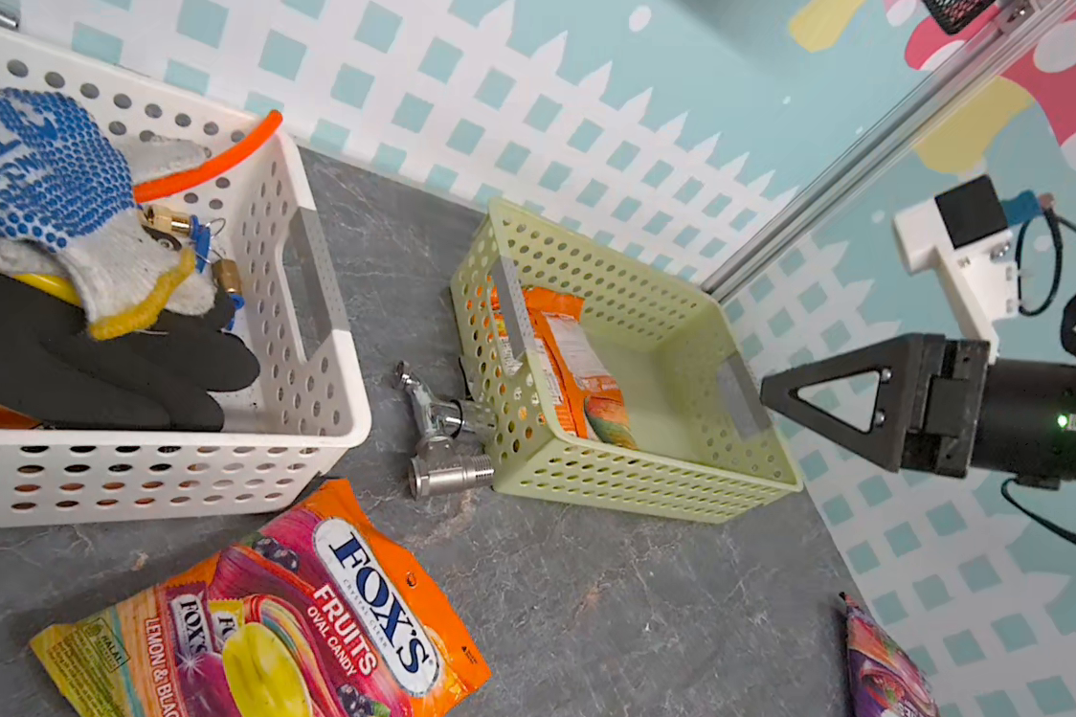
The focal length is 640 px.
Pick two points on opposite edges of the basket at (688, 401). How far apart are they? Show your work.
Real size ≈ 33.0 cm
Edge pixels: (457, 326), (798, 479)
Size in the image = √((798 − 457)² + (479 − 326)²) = 374 px
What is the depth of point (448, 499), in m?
0.43
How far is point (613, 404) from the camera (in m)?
0.55
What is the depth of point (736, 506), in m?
0.56
